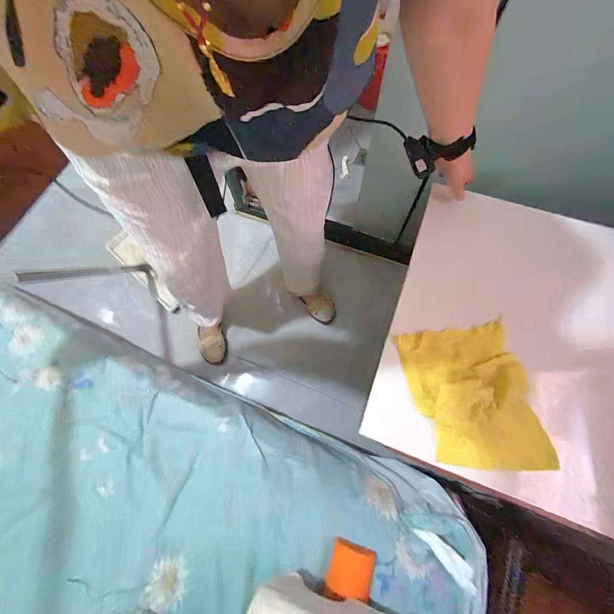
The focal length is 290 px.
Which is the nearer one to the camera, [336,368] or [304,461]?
[304,461]

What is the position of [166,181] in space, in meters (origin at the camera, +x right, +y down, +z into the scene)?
(-0.221, -0.198, 0.462)

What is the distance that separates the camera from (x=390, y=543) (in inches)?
20.53

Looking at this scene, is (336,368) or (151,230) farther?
(336,368)

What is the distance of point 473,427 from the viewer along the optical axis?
0.467 meters

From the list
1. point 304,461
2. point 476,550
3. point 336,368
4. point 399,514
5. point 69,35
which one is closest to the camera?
point 69,35

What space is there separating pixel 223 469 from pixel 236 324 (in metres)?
0.599

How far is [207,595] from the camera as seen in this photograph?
1.603ft

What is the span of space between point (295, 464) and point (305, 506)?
7.8cm

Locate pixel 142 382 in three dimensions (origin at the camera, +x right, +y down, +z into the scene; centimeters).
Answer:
(-37.1, 17.1, 65.9)

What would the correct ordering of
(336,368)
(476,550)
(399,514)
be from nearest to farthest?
(476,550) < (399,514) < (336,368)

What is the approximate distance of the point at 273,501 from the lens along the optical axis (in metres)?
0.541

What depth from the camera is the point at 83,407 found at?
60.6 cm

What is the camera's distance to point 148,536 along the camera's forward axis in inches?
20.82

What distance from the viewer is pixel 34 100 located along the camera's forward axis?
176mm

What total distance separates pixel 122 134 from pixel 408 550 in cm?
70.1

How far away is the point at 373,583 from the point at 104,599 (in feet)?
1.494

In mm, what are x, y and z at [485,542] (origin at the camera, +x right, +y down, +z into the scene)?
(301, 396, 492)

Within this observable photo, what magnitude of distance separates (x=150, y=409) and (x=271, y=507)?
0.323m

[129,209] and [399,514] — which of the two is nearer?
[129,209]

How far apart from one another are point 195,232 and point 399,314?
0.438m

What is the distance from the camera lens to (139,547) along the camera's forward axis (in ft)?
1.718

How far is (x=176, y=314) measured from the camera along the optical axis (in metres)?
1.123
